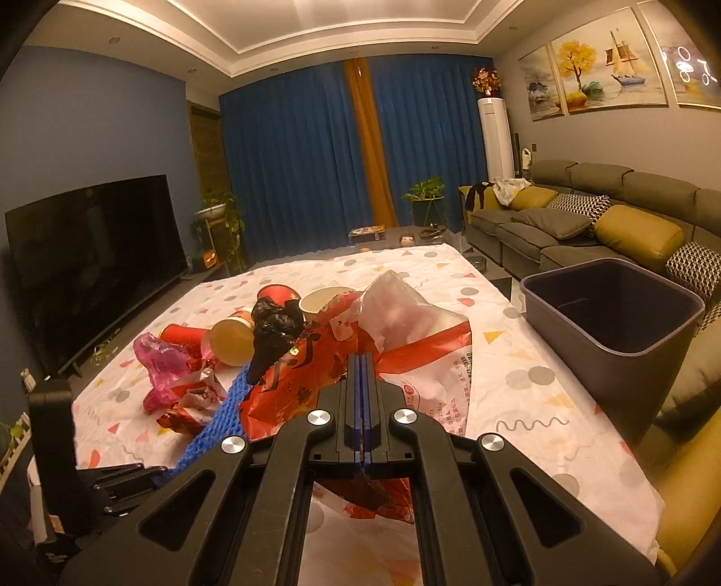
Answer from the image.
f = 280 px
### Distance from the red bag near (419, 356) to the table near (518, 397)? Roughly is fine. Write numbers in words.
Seven inches.

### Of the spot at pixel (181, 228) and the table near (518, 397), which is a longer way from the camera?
The spot at pixel (181, 228).

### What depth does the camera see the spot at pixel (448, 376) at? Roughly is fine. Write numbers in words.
Five inches.

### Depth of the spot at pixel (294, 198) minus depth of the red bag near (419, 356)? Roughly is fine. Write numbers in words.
One hundred twenty-four inches.

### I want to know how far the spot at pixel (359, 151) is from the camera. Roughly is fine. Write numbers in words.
One hundred twenty-one inches.

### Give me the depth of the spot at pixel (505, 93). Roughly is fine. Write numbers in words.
Ninety-nine inches.

